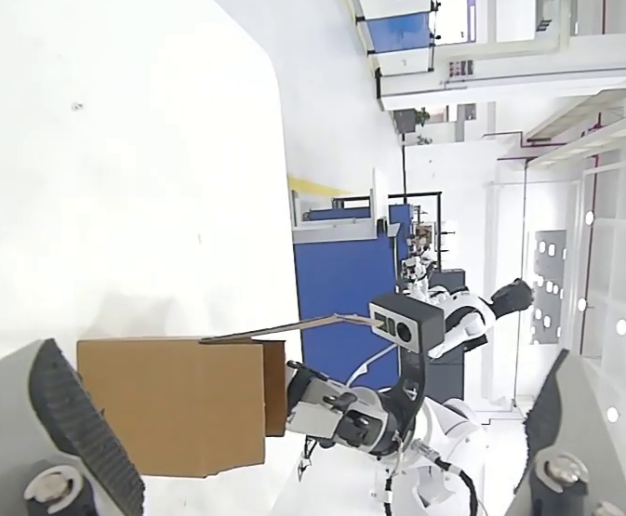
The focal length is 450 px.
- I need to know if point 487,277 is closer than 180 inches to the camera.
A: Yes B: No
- B: No
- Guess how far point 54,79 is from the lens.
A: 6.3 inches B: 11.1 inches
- B: 11.1 inches
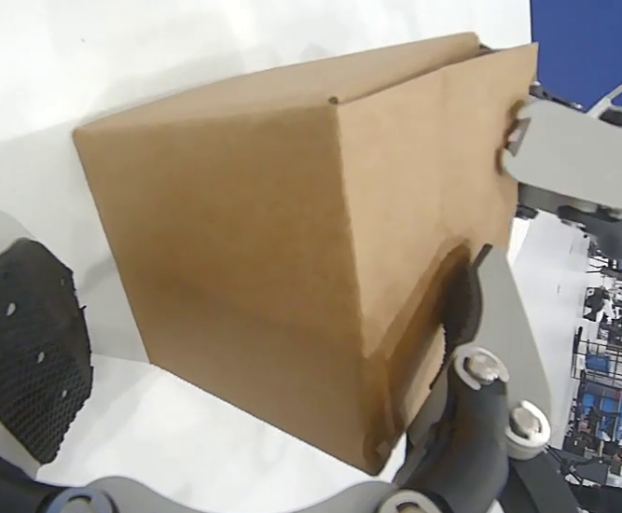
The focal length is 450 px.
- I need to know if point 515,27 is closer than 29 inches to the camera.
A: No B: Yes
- B: Yes
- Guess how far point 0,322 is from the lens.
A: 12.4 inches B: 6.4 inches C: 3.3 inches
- C: 3.3 inches
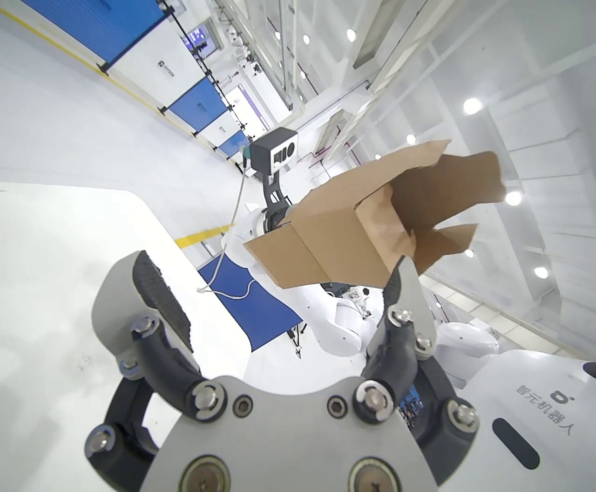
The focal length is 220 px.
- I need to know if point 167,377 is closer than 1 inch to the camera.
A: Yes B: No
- B: No
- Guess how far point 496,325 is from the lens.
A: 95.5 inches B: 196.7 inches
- B: 196.7 inches
